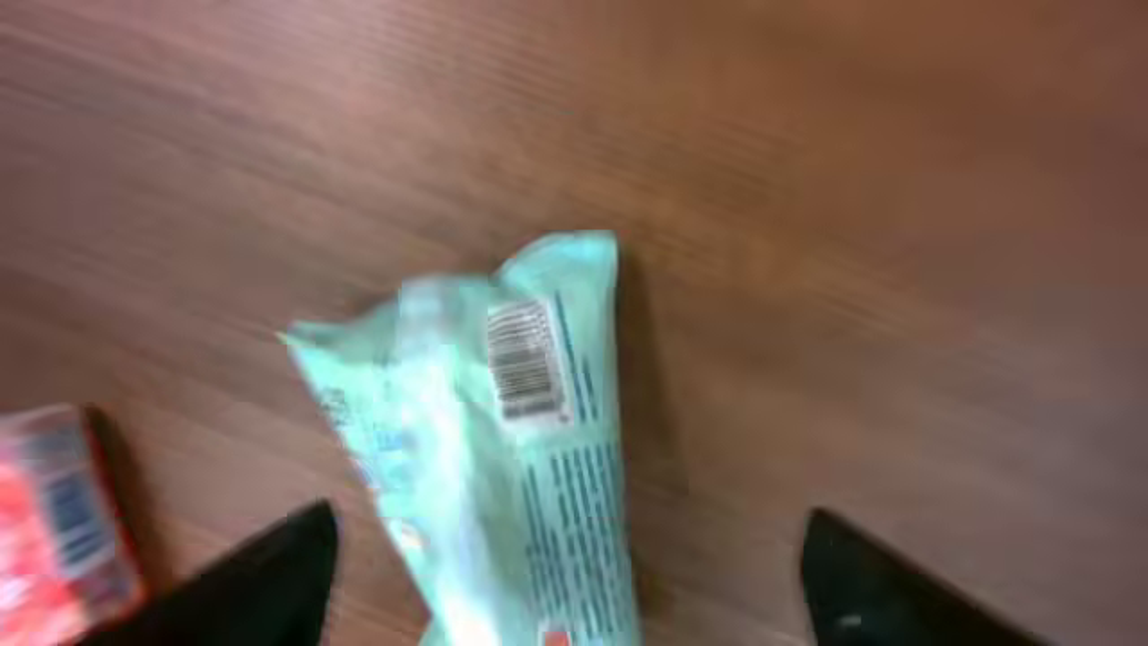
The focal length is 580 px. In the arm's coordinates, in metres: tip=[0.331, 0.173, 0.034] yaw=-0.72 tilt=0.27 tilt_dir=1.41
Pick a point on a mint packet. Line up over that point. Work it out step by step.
Mint packet: pixel (512, 469)
Spot straight below the gripper: (583, 478)
Error right in the image ≈ -0.014 m
Error up in the image ≈ 0.002 m
Image right, in the arm's axes = (cos(yaw), sin(yaw)) = (cos(-0.72), sin(-0.72)) = (0.752, -0.659)
Image up, in the arm's axes = (-sin(yaw), cos(yaw)) = (0.659, 0.752)
Move = error right × image right + error up × image up = -0.014 × (0.752, -0.659) + 0.002 × (0.659, 0.752) = (-0.009, 0.011) m
Target = tip + move = (0.331, 0.173) + (-0.009, 0.011) = (0.322, 0.184) m
Length of the move = √((-0.009)² + 0.011²) = 0.014 m
Already lined up (within 0.02 m)? 0.014 < 0.02, so yes
